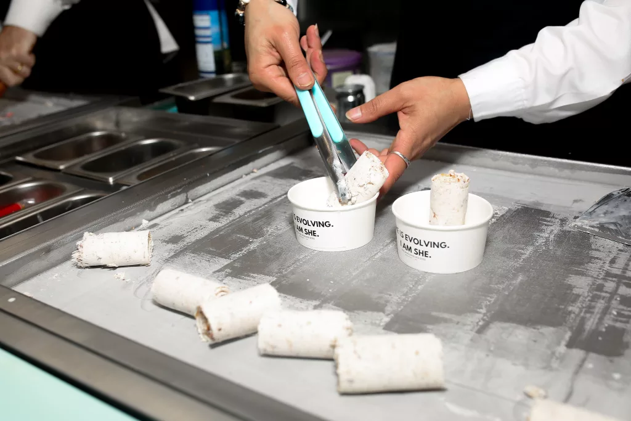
Question: Judging by the image, how wide do you think the white shirt cuff @ (495, 89) is? (Unit: centimeters) Leave out the unit.
Answer: 6.1

Question: What's the range from the camera to the white shirt cuff @ (495, 89)? (Unit: centimeters) Leave out the unit.
Answer: 89.8

Question: So how far away from us is the plastic container lid @ (341, 58) in this picture? (Unit: centimeters) Leave out the unit.
Answer: 139.1

